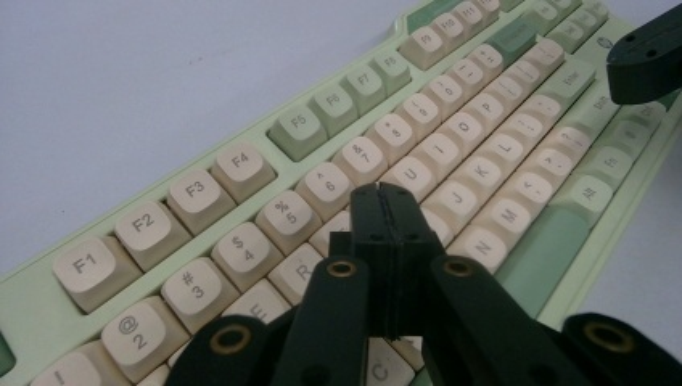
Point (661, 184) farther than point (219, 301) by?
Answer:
7.6 cm
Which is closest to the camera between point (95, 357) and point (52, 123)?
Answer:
point (95, 357)
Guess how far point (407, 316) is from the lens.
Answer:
7.6 cm
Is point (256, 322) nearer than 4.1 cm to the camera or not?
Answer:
no
